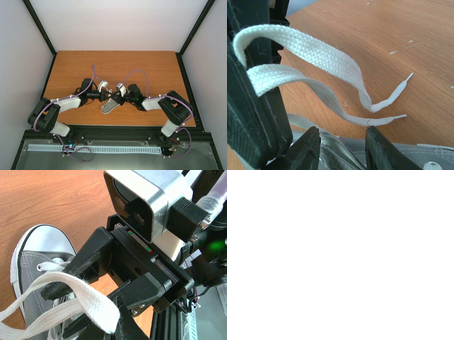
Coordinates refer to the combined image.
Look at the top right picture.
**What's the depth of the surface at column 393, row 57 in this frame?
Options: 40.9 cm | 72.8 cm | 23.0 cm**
23.0 cm

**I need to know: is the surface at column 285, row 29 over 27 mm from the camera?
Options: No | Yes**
Yes

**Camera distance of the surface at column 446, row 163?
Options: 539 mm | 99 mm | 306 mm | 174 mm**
99 mm

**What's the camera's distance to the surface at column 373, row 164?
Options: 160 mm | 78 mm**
78 mm

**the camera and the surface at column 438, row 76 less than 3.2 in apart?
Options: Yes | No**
No

